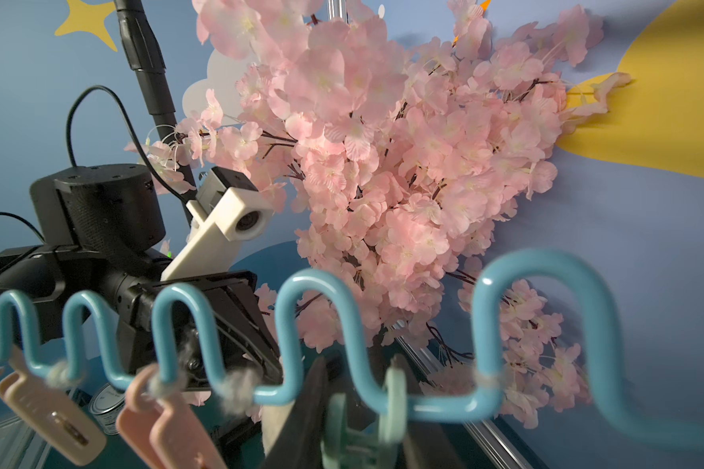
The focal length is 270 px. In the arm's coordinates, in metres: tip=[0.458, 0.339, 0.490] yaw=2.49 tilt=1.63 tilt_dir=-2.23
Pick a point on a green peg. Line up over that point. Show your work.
Green peg: pixel (359, 434)
Going straight down, the gripper lands at: (355, 375)
Offset right in the image: about 0.002 m
Offset up in the image: about -0.022 m
Image right, in the arm's axes = (cos(yaw), sin(yaw)) = (cos(2.49), sin(2.49)) = (-0.795, 0.606)
Image up, in the arm's axes = (-sin(yaw), cos(yaw)) = (-0.606, -0.795)
Move = offset right * image right + offset up * image up = 0.002 * (-0.795, 0.606) + (-0.022) * (-0.606, -0.795) = (0.012, 0.019) m
Target = tip + move = (0.458, 0.339) + (0.012, 0.019) = (0.470, 0.358) m
Distance to move = sqrt(0.012^2 + 0.019^2) = 0.022 m
Lined up already (within 0.02 m)? 0.022 >= 0.02, so no
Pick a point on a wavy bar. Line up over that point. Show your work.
Wavy bar: pixel (289, 334)
Going straight down, the gripper lands at: (355, 375)
Offset right in the image: about -0.021 m
Offset up in the image: about 0.001 m
Image right, in the arm's axes = (cos(yaw), sin(yaw)) = (cos(2.49), sin(2.49)) = (-0.795, 0.606)
Image up, in the arm's axes = (-sin(yaw), cos(yaw)) = (-0.606, -0.795)
Move = offset right * image right + offset up * image up = -0.021 * (-0.795, 0.606) + 0.001 * (-0.606, -0.795) = (0.016, -0.014) m
Target = tip + move = (0.458, 0.339) + (0.016, -0.014) = (0.474, 0.325) m
Distance to move = sqrt(0.016^2 + (-0.014)^2) = 0.021 m
Lined up already (within 0.02 m)? 0.021 >= 0.02, so no
